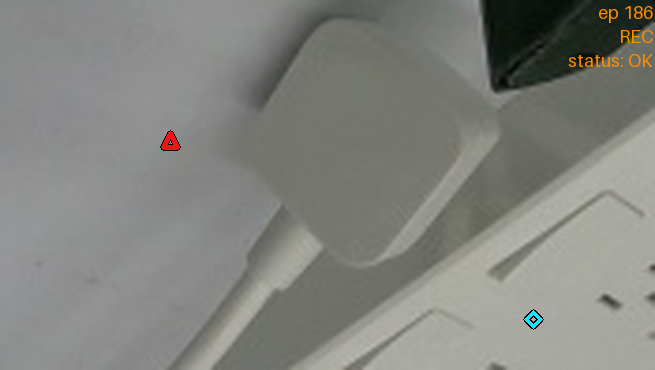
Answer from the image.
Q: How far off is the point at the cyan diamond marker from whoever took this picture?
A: Around 19.4 centimetres.
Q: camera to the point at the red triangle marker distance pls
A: Around 16.8 centimetres.
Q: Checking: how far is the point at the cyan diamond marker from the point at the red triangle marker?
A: Around 9.1 centimetres.
